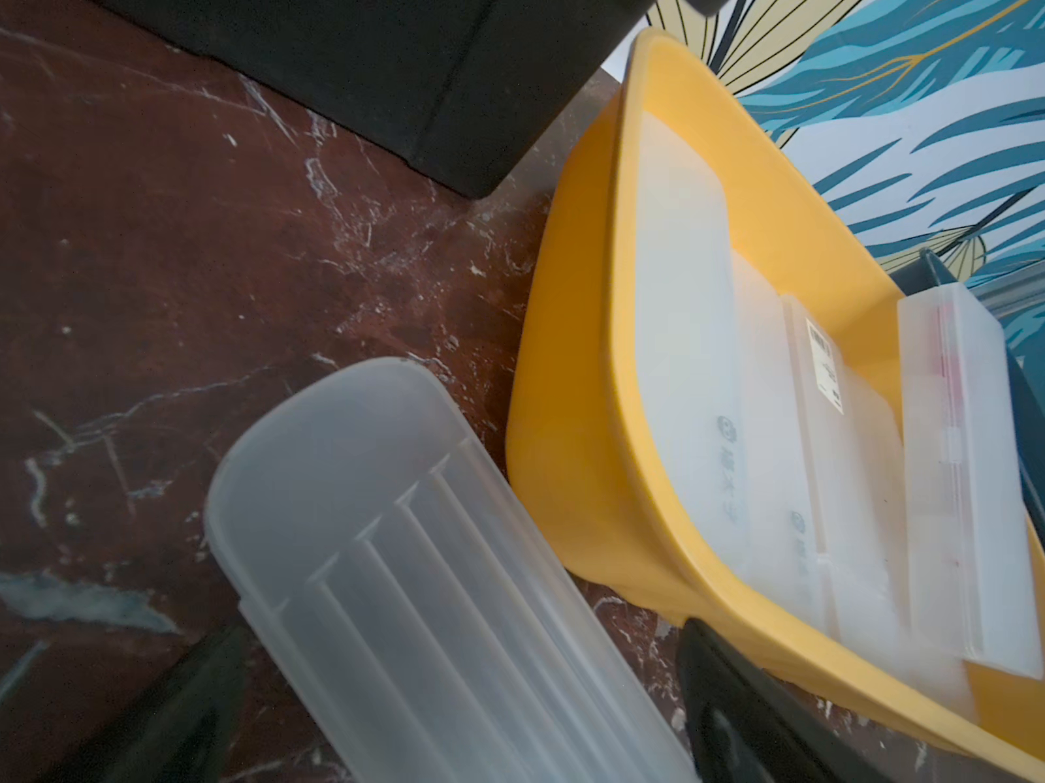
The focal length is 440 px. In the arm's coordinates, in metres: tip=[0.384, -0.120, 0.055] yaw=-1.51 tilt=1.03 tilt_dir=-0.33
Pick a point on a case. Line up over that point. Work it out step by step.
Case: at (416, 563)
Where the gripper would land: (389, 632)
Offset right in the picture ≈ 0.007 m
Offset up in the picture ≈ 0.017 m
Picture right, in the arm's axes = (cos(yaw), sin(yaw)) = (cos(-1.51), sin(-1.51)) = (0.061, -0.998)
Picture up, in the arm's axes = (-sin(yaw), cos(yaw)) = (0.998, 0.061)
Move = offset right × picture right + offset up × picture up = 0.007 × (0.061, -0.998) + 0.017 × (0.998, 0.061) = (0.017, -0.006) m
New position = tip + move = (0.384, -0.120) + (0.017, -0.006) = (0.401, -0.126) m
Length of the move = √(0.017² + (-0.006)²) = 0.018 m
Lined up before the move (within 0.02 m)? 0.018 < 0.02, so yes
